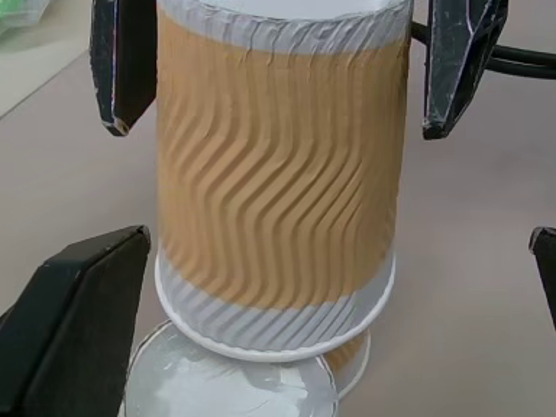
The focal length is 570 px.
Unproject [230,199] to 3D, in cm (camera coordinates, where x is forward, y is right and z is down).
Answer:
(11.1, -0.9, -0.2)

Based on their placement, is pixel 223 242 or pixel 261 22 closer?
pixel 261 22

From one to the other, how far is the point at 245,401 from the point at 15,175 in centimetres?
23.8

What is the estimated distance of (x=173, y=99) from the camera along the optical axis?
109 millimetres

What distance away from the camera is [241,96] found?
0.10 m

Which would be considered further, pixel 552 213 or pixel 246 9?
pixel 552 213

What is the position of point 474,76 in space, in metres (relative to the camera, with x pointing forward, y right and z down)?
(0.100, 0.035, -0.024)

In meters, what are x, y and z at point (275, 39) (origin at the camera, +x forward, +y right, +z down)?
(0.093, 0.000, -0.028)

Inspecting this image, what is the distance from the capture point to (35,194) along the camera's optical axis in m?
0.30

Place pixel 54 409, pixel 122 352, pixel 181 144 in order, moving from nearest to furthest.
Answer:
1. pixel 54 409
2. pixel 122 352
3. pixel 181 144

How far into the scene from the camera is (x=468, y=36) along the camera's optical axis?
9.9 centimetres

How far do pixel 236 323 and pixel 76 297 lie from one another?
2.28 inches

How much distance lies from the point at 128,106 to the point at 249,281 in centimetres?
4.8

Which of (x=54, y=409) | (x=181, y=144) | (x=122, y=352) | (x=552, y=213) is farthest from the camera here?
(x=552, y=213)

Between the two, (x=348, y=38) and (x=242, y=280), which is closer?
(x=348, y=38)

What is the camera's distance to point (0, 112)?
0.36 metres

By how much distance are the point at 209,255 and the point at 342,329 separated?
36mm

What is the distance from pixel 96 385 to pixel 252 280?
0.154ft

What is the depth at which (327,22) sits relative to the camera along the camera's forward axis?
0.09m

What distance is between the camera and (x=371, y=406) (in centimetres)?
21.9

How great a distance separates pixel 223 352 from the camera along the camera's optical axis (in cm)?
13.0

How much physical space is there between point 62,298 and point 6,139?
301 millimetres

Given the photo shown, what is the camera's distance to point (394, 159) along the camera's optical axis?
0.384 ft
